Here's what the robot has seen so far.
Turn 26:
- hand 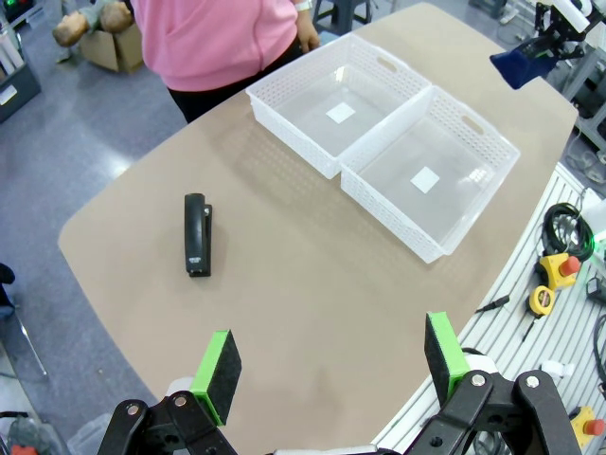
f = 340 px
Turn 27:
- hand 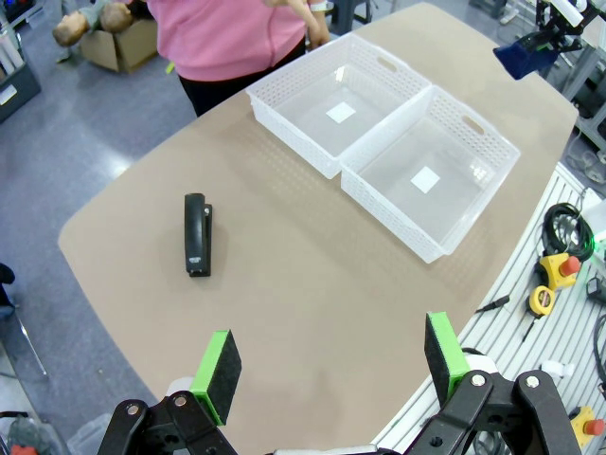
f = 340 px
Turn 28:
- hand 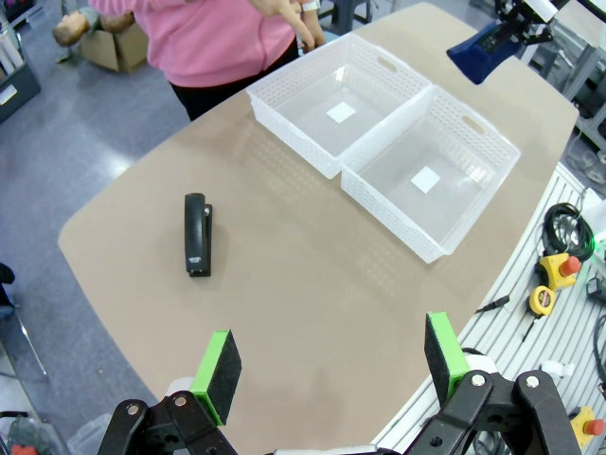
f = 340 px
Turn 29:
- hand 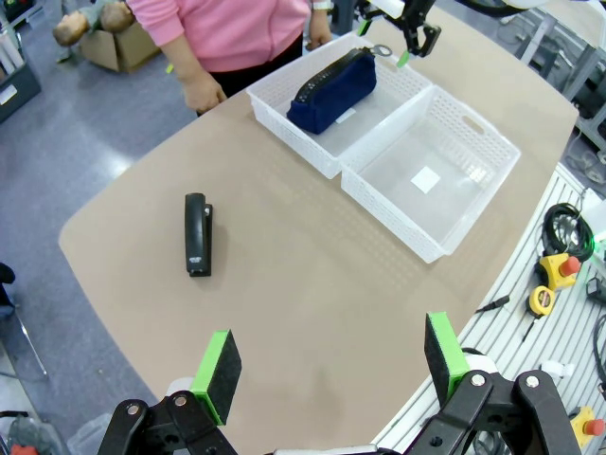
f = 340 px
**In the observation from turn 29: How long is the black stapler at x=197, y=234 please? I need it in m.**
0.119m

